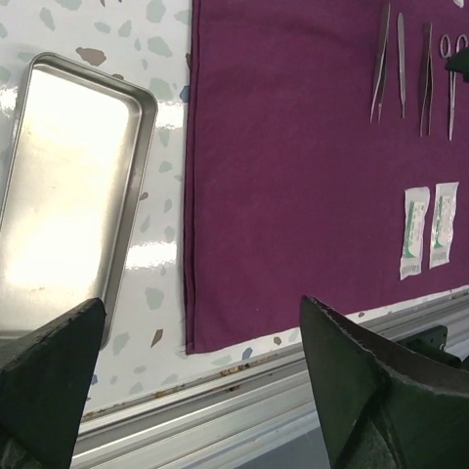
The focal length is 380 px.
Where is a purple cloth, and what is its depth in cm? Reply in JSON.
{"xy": [296, 183], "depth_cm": 40.2}
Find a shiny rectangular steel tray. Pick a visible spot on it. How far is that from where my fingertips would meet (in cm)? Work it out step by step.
Where the fingertips would meet: pixel (202, 300), depth: about 14.8 cm
Shiny rectangular steel tray: pixel (85, 122), depth: about 28.0 cm
Forward = object depth - fingertip depth = 28.0 - 14.8 = 13.2 cm
Right of the fingertips: about -9.4 cm
Down from the fingertips: about -10.9 cm
Straight-line distance = sqrt(forward^2 + right^2 + down^2) = sqrt(13.2^2 + (-9.4)^2 + (-10.9)^2) = 19.5 cm
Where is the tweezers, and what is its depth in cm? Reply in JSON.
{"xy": [380, 59], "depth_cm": 43.9}
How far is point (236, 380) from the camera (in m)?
0.412
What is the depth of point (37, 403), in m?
0.091
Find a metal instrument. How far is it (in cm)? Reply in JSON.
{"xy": [444, 38], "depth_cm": 50.2}
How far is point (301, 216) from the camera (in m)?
0.414
